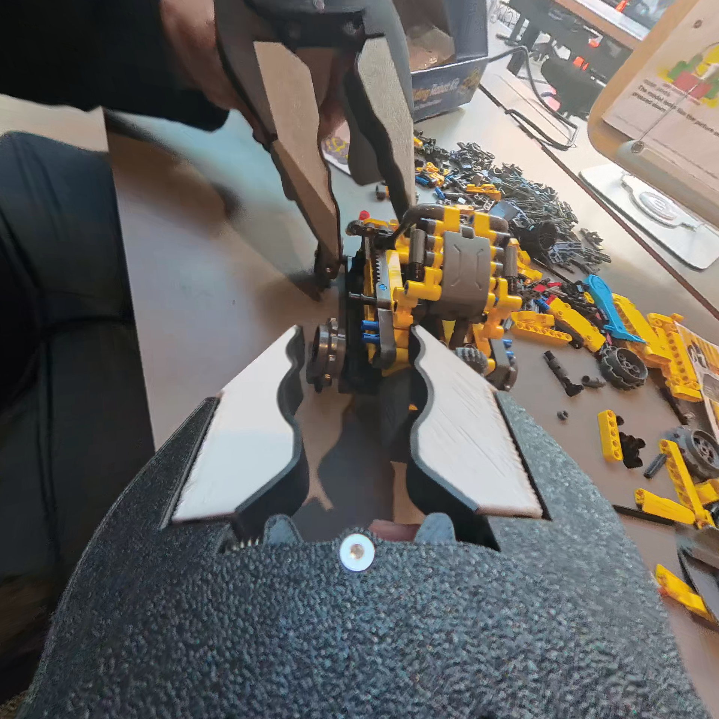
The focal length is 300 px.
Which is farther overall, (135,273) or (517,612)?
(135,273)

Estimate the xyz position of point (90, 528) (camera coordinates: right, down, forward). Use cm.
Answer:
(-19.5, 12.2, 21.8)

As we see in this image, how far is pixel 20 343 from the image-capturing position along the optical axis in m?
0.24

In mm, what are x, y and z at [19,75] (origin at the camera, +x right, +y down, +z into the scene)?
(-234, -196, 207)

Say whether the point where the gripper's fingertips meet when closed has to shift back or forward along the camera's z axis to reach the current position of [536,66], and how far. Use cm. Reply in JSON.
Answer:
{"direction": "forward", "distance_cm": 272.3}

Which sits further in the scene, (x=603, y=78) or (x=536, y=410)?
(x=603, y=78)

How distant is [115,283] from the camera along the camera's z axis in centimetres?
32.2

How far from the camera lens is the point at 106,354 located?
0.27m

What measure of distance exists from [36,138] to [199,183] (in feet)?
0.91

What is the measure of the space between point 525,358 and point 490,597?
23.5 cm

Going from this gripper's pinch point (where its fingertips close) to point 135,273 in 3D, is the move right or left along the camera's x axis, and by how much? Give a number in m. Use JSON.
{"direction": "left", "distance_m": 0.143}

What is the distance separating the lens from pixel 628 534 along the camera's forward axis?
0.19 meters

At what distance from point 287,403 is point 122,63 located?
10.69 inches

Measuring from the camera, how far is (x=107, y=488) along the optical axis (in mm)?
228

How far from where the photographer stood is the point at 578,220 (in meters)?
0.40

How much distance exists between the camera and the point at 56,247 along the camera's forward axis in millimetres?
298

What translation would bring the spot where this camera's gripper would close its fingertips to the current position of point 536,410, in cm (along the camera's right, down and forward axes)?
(13.1, 5.2, 7.1)

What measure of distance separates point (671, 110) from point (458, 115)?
257 mm

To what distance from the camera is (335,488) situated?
0.532ft

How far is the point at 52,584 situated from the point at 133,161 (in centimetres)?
31.4

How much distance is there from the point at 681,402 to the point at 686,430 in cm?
4.0

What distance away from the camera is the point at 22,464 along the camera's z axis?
0.21 metres

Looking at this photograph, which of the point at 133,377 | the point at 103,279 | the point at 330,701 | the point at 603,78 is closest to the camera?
the point at 330,701

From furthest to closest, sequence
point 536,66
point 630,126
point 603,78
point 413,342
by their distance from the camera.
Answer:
point 536,66
point 603,78
point 630,126
point 413,342

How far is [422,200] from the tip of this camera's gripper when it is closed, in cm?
24.2

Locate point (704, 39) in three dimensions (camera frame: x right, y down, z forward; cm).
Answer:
(37.2, -34.5, 32.5)

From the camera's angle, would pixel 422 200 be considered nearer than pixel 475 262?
No
